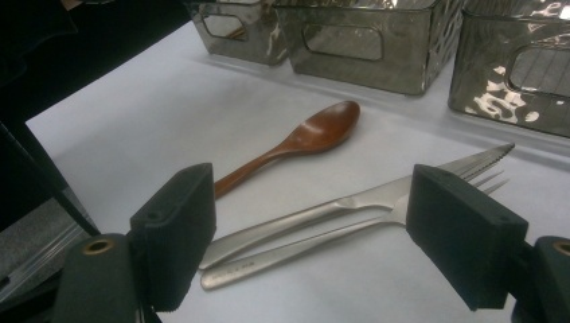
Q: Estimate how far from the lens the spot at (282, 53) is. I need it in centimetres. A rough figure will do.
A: 35 centimeters
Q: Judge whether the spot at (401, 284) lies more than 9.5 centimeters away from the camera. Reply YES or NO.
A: YES
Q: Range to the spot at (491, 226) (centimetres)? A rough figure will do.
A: 6 centimeters
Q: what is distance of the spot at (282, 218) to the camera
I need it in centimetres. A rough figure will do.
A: 21 centimeters
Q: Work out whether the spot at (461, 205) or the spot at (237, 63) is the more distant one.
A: the spot at (237, 63)
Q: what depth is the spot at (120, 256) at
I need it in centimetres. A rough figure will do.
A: 6 centimeters
